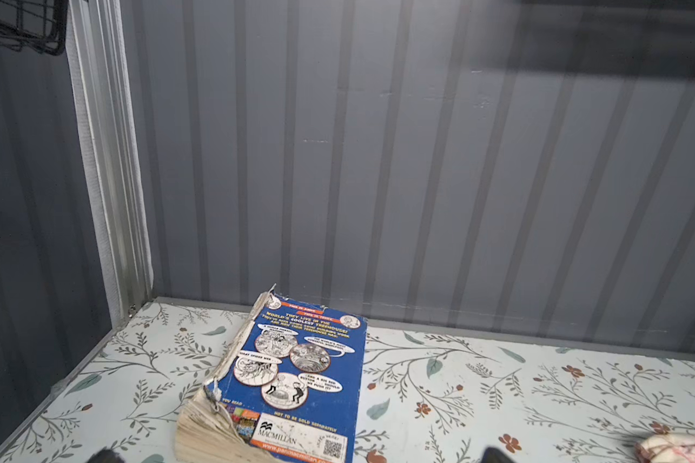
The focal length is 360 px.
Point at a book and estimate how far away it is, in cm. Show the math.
Location: (269, 418)
Edge pixels: (212, 371), (357, 411)
Size in pixels = √((357 - 212)² + (411 - 371)²) = 150 px
Physical size ≈ 12.5 cm
Distance = focal length · physical size / size in pixels = 360 · 12.5 / 150 = 30.0 cm
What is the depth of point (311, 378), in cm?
31.9
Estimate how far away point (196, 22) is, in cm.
38.5
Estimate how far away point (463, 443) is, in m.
0.30
